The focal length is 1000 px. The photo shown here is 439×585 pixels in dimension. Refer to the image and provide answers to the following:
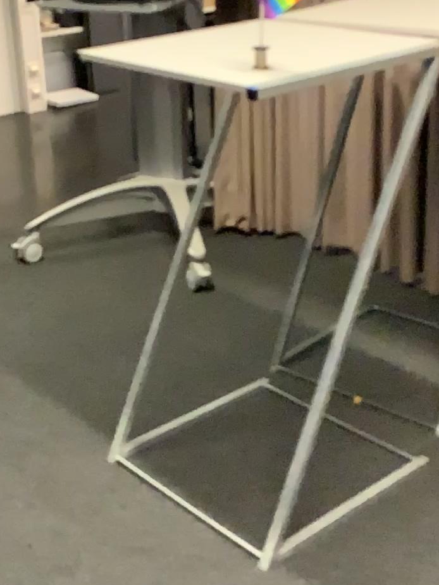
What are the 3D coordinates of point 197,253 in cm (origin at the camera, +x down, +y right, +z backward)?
(-10, -6, -260)

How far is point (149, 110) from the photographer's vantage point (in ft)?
13.5

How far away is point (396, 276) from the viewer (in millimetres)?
3655

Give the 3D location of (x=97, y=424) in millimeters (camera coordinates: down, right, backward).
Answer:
(376, -351, -2912)

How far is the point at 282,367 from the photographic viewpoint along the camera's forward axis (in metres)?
3.18

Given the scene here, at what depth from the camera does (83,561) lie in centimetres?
233

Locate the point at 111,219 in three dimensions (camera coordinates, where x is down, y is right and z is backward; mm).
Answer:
(-318, -471, -4358)

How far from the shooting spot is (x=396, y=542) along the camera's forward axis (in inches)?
92.8

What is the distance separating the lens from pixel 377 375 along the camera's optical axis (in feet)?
10.1

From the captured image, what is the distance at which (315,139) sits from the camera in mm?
3929

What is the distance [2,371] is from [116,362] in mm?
361

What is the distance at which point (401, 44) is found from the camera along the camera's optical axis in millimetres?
2229

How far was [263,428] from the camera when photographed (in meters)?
2.85
